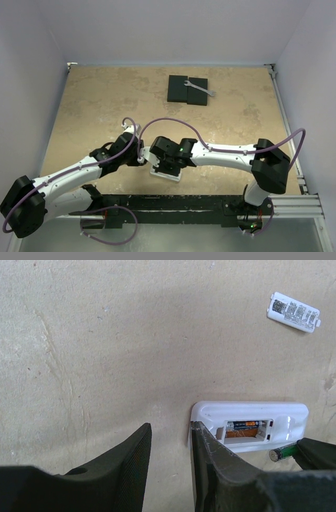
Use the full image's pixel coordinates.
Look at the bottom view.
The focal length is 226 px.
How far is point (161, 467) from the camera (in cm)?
20.3
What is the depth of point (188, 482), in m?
0.218
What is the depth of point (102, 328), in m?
0.160
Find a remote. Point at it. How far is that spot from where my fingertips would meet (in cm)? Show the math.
Where the fingertips would meet: at (173, 425), depth ~ 14.8 cm
Remote: at (288, 416), depth ~ 22.0 cm
Forward = object depth - fingertip depth = 22.0 - 14.8 = 7.2 cm
Right of the fingertips ~ 10.8 cm
Down from the fingertips ~ 0.3 cm
Total distance = sqrt(forward**2 + right**2 + down**2) = sqrt(7.2**2 + 10.8**2 + 0.3**2) = 13.0 cm
